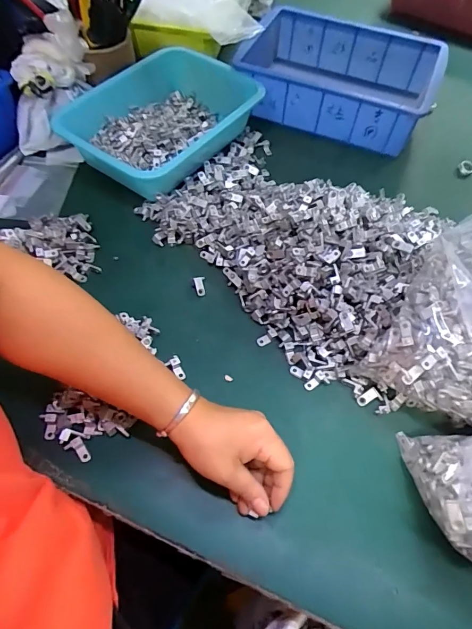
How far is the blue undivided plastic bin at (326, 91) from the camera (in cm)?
66.8
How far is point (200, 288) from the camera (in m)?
0.486
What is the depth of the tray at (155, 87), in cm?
61.6
